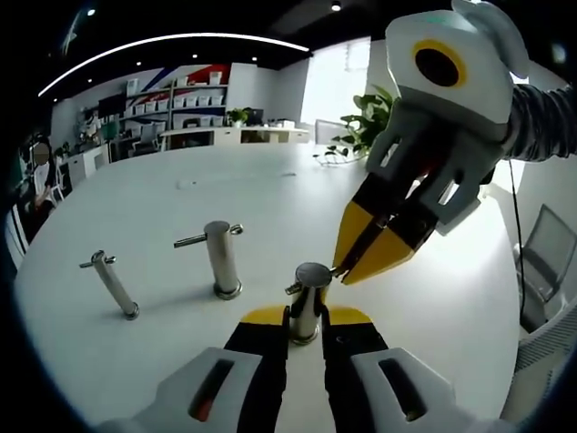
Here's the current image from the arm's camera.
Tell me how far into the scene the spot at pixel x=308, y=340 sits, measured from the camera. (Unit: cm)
The spot at pixel x=308, y=340 is at a depth of 11.9 cm.
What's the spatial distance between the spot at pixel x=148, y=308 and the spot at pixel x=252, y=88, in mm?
A string stretched from the spot at pixel x=148, y=308 to the spot at pixel x=252, y=88 would measure 5829 mm.
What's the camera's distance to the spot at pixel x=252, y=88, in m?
The distance between the lens and the spot at pixel x=252, y=88 is 4.531 m.
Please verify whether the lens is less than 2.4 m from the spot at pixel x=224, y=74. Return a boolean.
false
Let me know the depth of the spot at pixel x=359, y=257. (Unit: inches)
The distance between the lens and the spot at pixel x=359, y=257 is 4.5 in.
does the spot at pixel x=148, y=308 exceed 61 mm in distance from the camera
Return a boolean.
true
